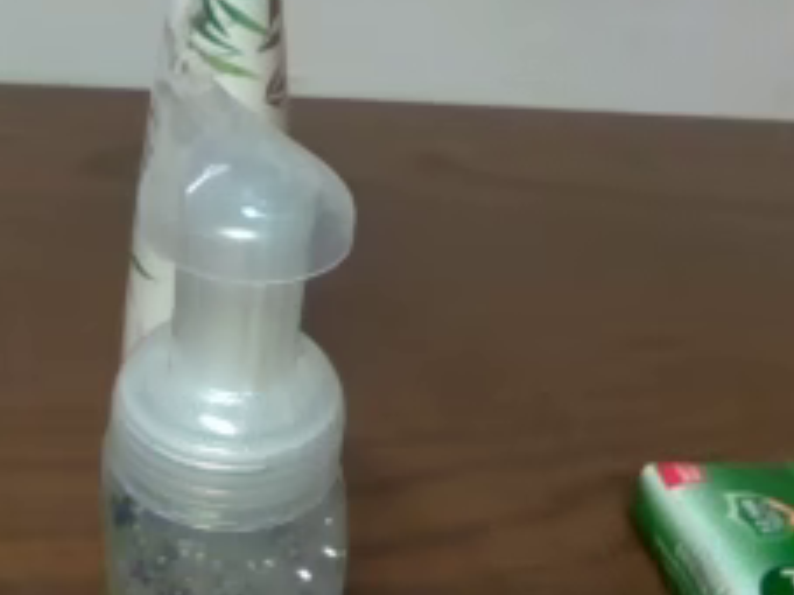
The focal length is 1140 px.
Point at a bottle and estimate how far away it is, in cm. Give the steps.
Location: (222, 446)
Opposite edges: (105, 476), (340, 481)
Size in the image = √((340 − 105)² + (481 − 476)²) = 235 px
Physical size ≈ 4.1 cm
Distance from the camera = focal length × physical size / size in the image = 1140 × 4.1 / 235 = 19.9 cm
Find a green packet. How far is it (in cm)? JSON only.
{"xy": [743, 530], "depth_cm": 32.0}
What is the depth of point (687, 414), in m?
0.412
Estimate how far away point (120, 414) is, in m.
0.196
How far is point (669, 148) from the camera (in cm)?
60.8
